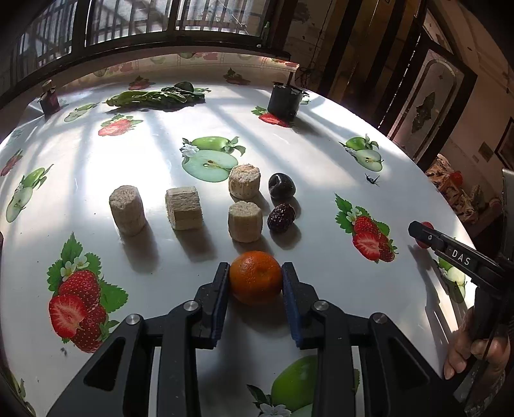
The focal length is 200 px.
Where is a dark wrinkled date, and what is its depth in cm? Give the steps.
Location: (281, 217)
Edge pixels: (270, 230), (292, 207)
Size in the image = sqrt((292 - 270)^2 + (230 - 207)^2) = 32 px
True size: about 2.6 cm
Distance = focal length * true size / size in the image = 200 * 2.6 / 32 = 16.2 cm
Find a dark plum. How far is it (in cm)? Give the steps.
Location: (281, 185)
Edge pixels: (268, 190), (293, 182)
Size in the image = sqrt((293 - 268)^2 + (190 - 182)^2) = 26 px
True size: about 2.4 cm
Distance = focal length * true size / size in the image = 200 * 2.4 / 26 = 18.5 cm
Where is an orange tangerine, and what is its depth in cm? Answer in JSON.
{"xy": [256, 277], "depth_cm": 10.2}
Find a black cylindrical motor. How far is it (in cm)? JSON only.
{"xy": [285, 100], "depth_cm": 30.5}
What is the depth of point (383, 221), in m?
0.20
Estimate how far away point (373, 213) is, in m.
0.21
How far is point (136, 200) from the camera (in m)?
0.12
